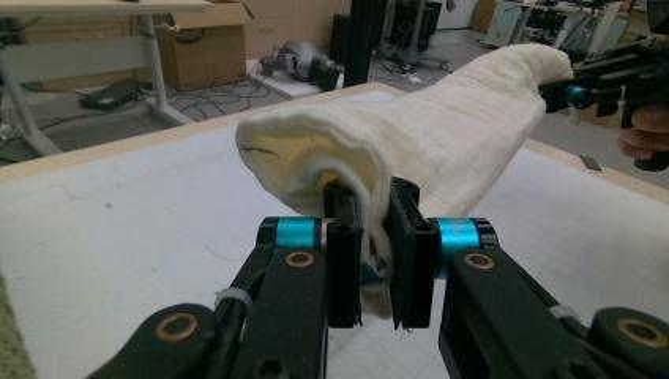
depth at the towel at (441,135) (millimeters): 178
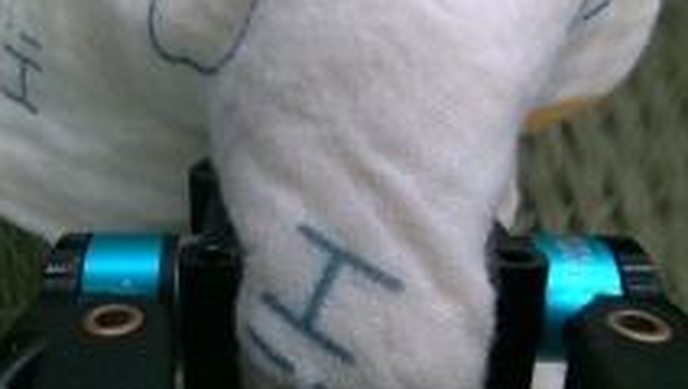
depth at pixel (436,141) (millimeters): 76
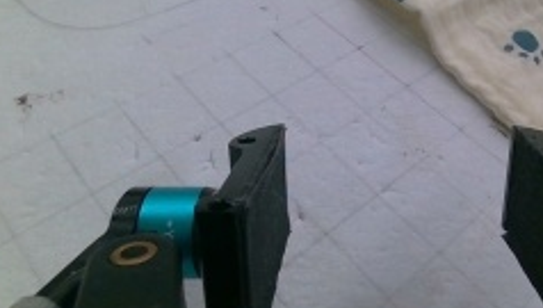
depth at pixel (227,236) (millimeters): 73
